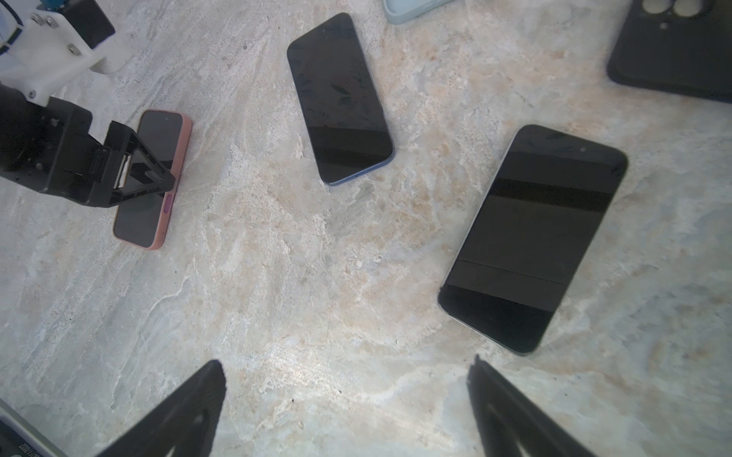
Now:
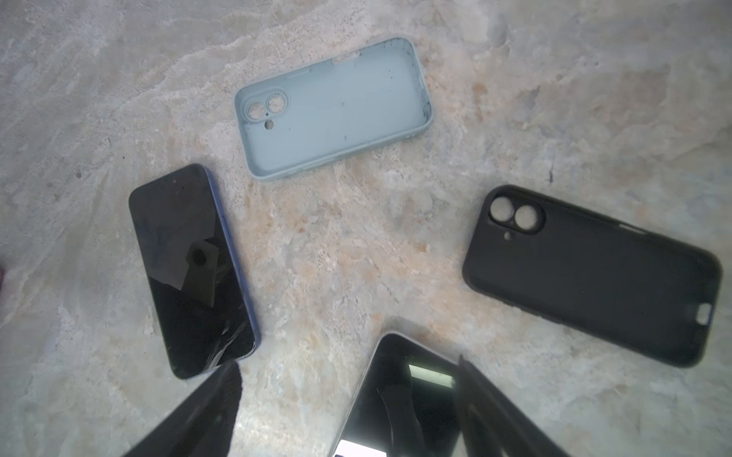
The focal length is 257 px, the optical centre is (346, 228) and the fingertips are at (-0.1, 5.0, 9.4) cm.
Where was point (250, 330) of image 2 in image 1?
[388, 141]
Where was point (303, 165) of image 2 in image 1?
[435, 1]
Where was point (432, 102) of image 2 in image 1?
out of view
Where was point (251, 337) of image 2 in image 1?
[389, 146]
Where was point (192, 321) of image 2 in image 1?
[337, 142]
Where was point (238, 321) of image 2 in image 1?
[377, 136]
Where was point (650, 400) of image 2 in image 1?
out of view
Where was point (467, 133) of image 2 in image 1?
out of view
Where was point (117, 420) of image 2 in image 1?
[274, 223]
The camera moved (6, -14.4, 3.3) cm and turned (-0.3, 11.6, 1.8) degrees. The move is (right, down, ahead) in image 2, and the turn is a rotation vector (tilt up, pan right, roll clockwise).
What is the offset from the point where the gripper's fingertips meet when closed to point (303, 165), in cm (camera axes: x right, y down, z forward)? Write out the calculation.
Match in image 1: (435, 1)
Lens distortion: small
Without the rotation = (435, 1) rotated by (0.3, -11.6, -1.8) degrees = (373, 7)
Disparity in y = 7 - 165 = -158 px
Pixels from centre = 7 - 228 = -221 px
Depth = (focal length · move down - pixels from centre · move ahead) / disparity = (257 · (-14.4) - (-221) · 3.3) / (-158) = (-3700.8 - (-729.3)) / (-158) = -2971.5 / (-158) = 18.8 cm
Right of the camera ≈ -3.1 cm
Down from the camera ≈ -4.3 cm
From the fingertips = (right, down, depth) - fingertips = (-3.1, -4.3, 18.8) - (-0.1, 5.0, 9.4) = (-3.0, -9.3, 9.4) cm
Between the fingers? no
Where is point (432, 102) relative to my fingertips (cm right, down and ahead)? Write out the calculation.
Match in image 1: out of view, so can't triangulate
Depth by eye ≈ 20.2 cm
Right of the camera ≈ 6.8 cm
Down from the camera ≈ -9.4 cm
From the fingertips = (right, down, depth) - fingertips = (6.8, -9.4, 20.2) - (-0.1, 5.0, 9.4) = (6.9, -14.4, 10.8) cm
Between the fingers? no
